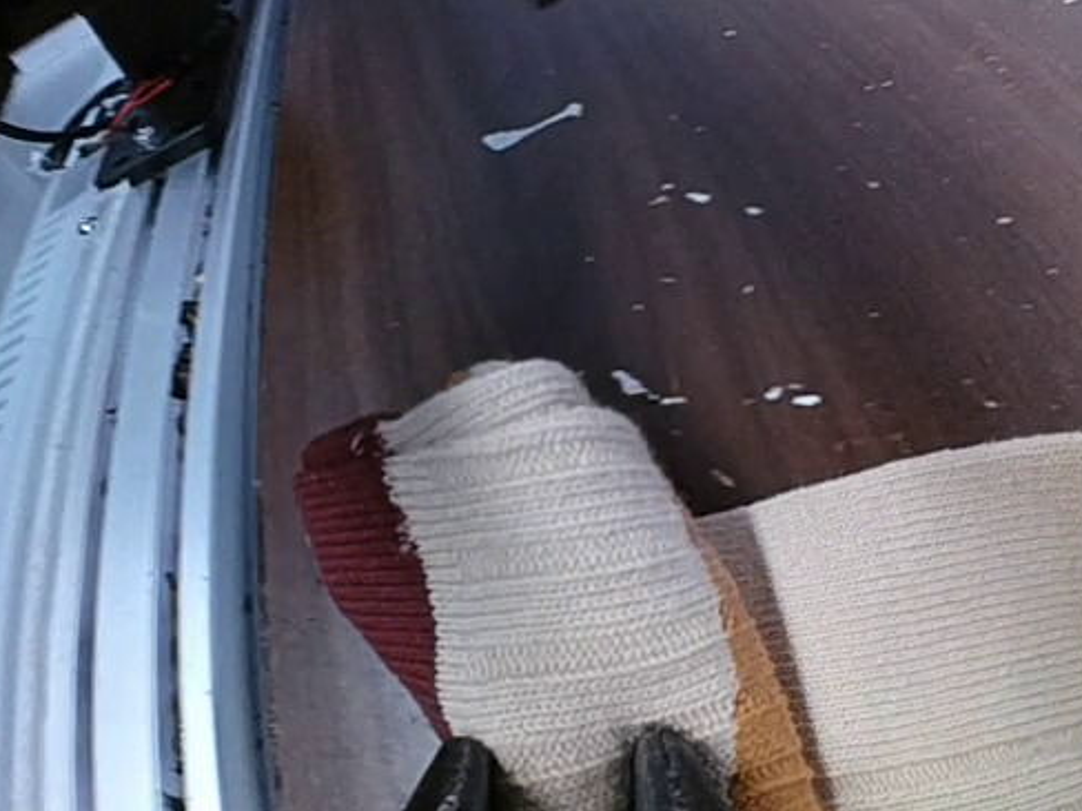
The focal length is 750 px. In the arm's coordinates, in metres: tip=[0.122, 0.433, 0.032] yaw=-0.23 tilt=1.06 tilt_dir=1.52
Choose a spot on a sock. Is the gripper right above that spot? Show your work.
Sock: at (504, 535)
Going straight down, the gripper lands at: (563, 768)
Gap right in the image ≈ -0.002 m
Gap up in the image ≈ 0.029 m
Image right, in the arm's axes = (cos(yaw), sin(yaw)) = (cos(-0.23), sin(-0.23)) = (0.974, -0.228)
Image up, in the arm's axes = (-sin(yaw), cos(yaw)) = (0.228, 0.974)
Move = gap right * image right + gap up * image up = -0.002 * (0.974, -0.228) + 0.029 * (0.228, 0.974) = (0.005, 0.029) m
New position = tip + move = (0.122, 0.433) + (0.005, 0.029) = (0.127, 0.462) m
Length of the move = sqrt(0.005^2 + 0.029^2) = 0.029 m
Lined up (within 0.02 m)? 0.029 >= 0.02, so no
